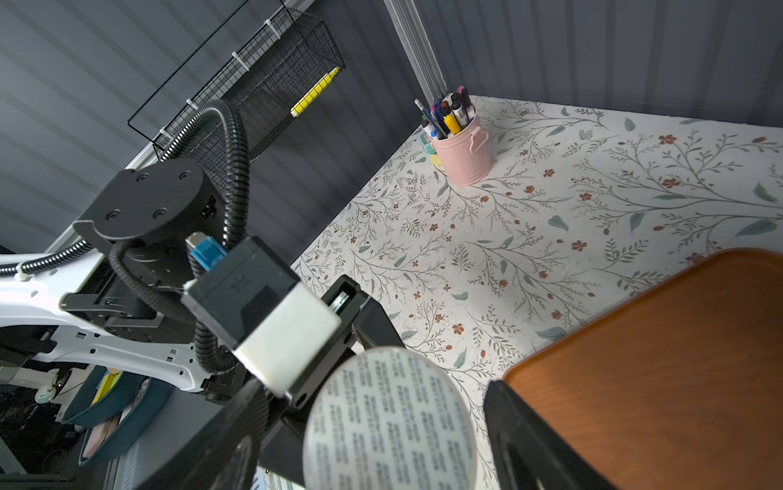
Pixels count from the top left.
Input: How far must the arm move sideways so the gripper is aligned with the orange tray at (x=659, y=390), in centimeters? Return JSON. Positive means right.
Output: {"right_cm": 27.5}
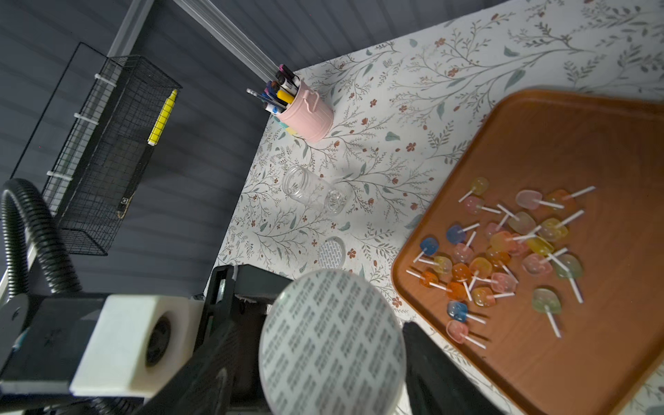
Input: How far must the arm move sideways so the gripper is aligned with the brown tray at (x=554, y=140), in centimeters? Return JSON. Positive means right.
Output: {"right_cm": 27.4}
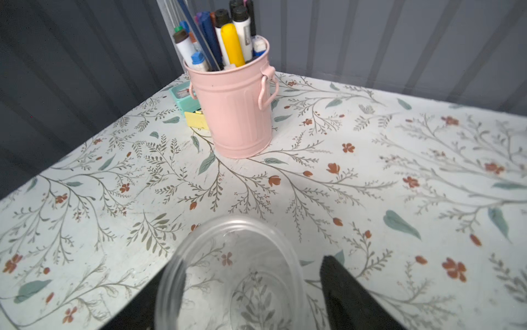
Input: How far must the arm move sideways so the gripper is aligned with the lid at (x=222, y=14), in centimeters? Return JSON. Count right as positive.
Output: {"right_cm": -3.1}
